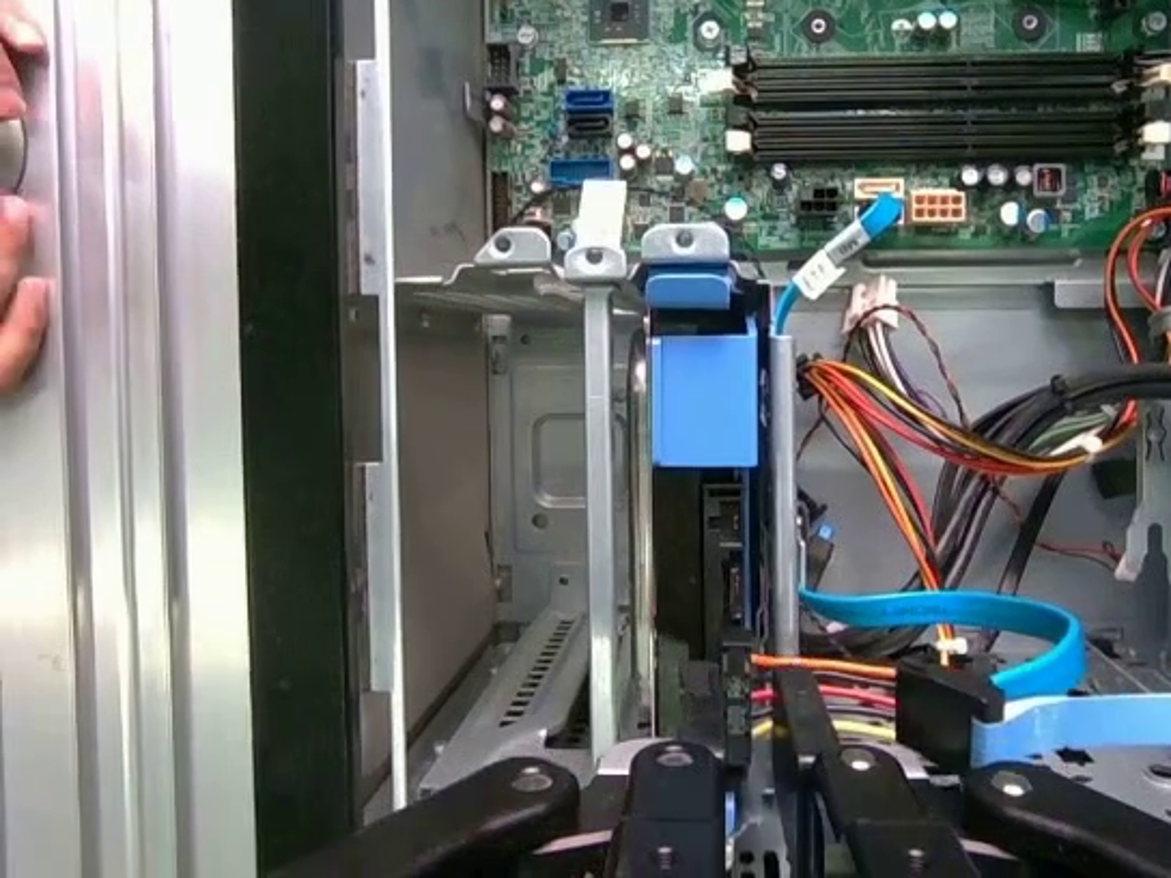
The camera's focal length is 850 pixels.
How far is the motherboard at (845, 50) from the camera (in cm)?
29.6
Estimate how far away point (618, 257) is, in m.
0.167
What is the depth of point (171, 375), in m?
0.335
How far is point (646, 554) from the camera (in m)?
0.176
